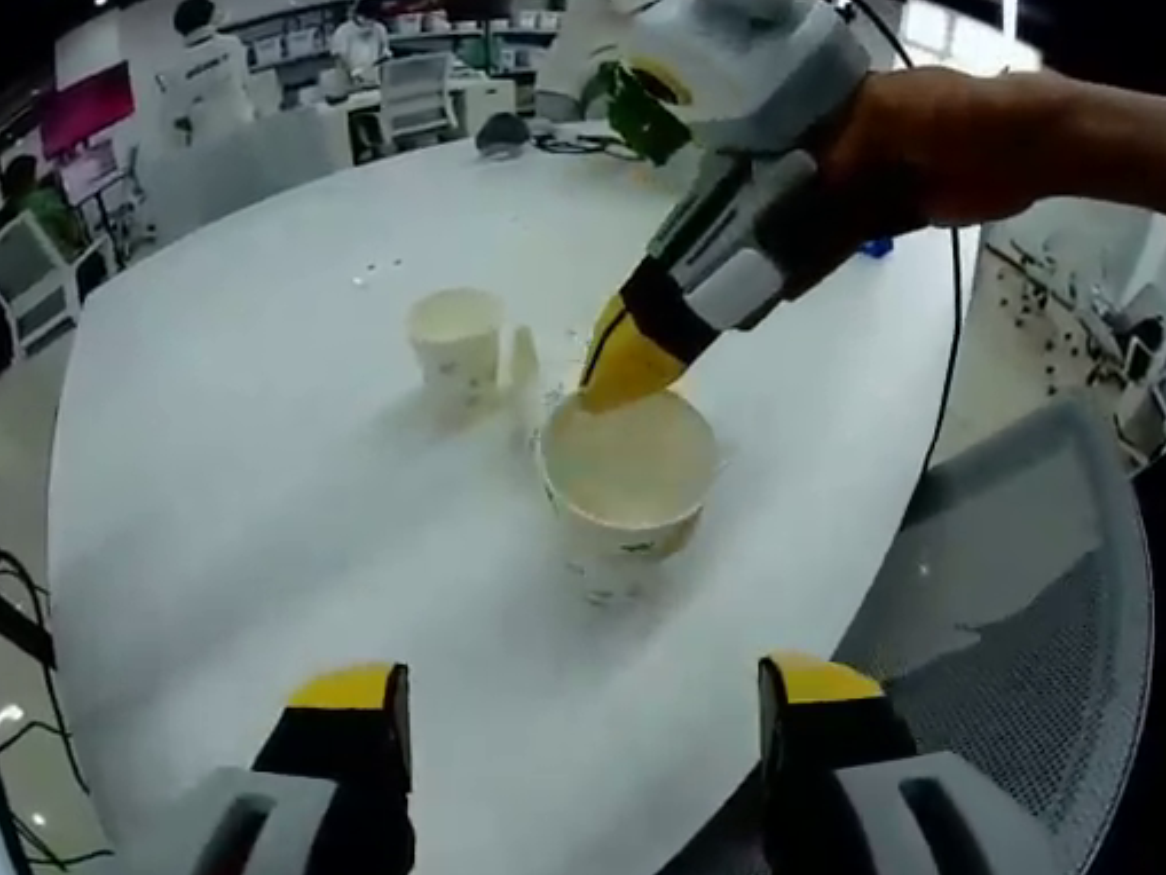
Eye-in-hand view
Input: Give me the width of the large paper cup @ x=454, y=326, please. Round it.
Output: roughly 0.06 m
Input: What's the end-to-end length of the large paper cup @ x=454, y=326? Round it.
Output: roughly 0.09 m
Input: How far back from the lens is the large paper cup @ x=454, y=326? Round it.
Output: roughly 0.31 m
